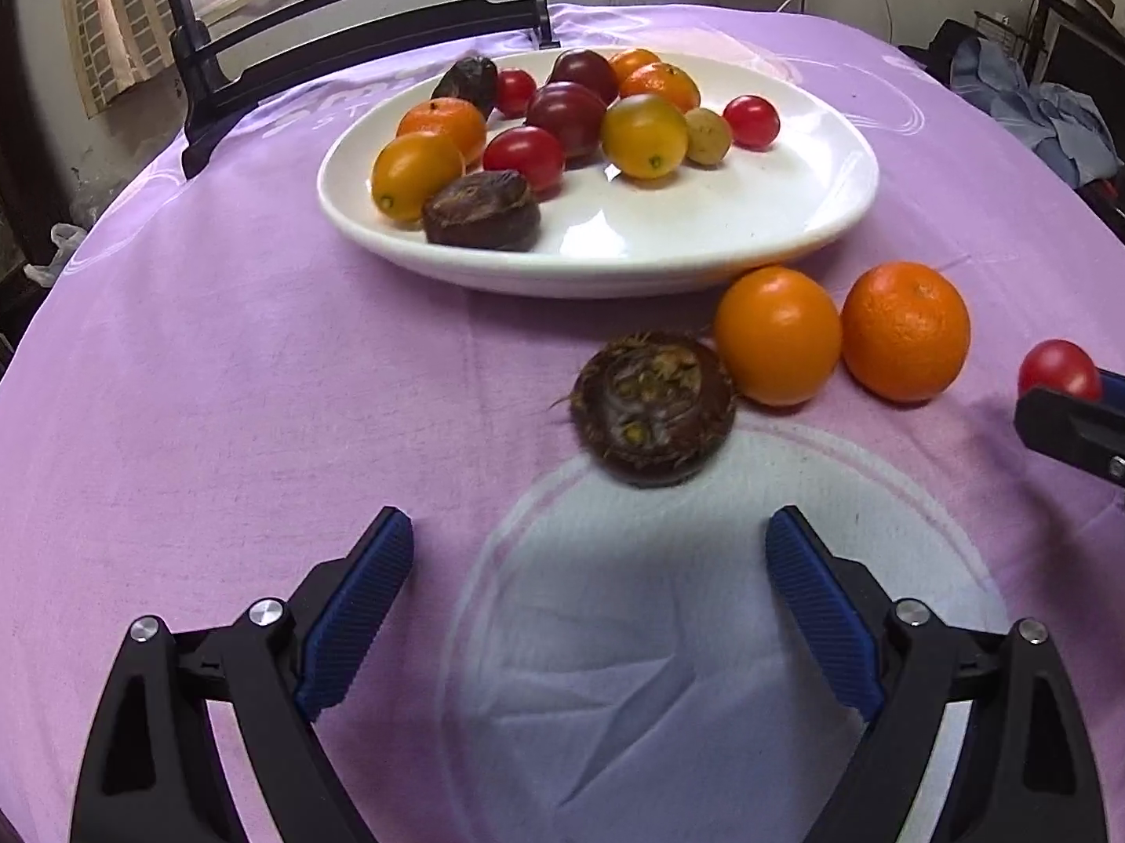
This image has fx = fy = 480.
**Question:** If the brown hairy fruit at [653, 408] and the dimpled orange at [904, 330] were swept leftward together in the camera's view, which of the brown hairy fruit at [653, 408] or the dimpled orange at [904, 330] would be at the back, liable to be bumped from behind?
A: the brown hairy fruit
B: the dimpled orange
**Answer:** B

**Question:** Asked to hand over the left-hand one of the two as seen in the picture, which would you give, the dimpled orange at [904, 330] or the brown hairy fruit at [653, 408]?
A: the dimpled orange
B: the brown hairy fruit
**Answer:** B

